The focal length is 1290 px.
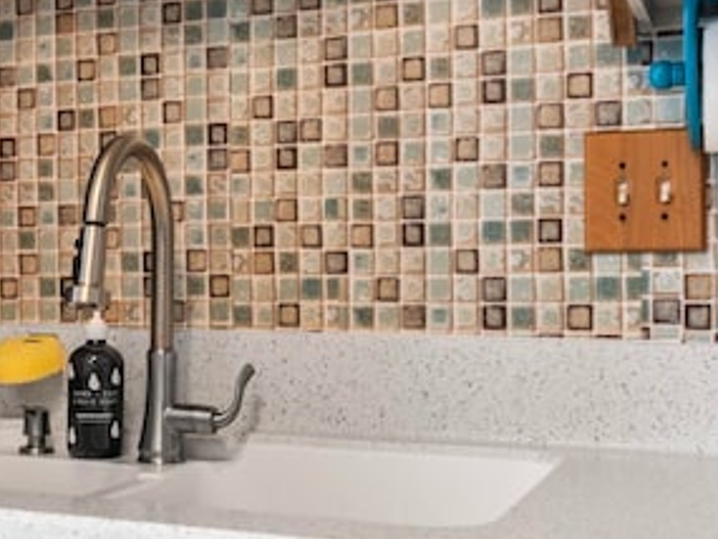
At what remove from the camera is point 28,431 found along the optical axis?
163 centimetres

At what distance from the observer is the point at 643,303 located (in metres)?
1.52

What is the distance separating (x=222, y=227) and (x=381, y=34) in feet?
1.05

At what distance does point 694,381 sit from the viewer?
1498 millimetres

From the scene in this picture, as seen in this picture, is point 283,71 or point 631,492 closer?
point 631,492

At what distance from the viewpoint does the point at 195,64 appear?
1.69 metres

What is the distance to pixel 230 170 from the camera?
1672 mm

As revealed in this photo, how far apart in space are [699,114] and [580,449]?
395 millimetres

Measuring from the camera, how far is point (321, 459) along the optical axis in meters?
1.55

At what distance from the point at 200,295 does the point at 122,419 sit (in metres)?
0.19

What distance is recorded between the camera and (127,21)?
1.72 metres

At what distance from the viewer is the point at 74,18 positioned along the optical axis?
1745mm

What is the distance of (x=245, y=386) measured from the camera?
62.8 inches

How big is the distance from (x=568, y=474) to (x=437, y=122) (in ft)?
1.56

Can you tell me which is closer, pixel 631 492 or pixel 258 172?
pixel 631 492

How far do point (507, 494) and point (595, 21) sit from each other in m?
0.55

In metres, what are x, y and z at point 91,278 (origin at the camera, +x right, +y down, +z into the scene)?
(-0.30, 0.01, 1.42)

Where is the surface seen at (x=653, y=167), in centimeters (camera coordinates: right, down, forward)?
(33, -11, 150)

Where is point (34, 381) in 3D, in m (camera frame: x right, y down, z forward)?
(-0.44, 0.15, 1.72)

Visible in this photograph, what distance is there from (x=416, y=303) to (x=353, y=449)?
20 cm
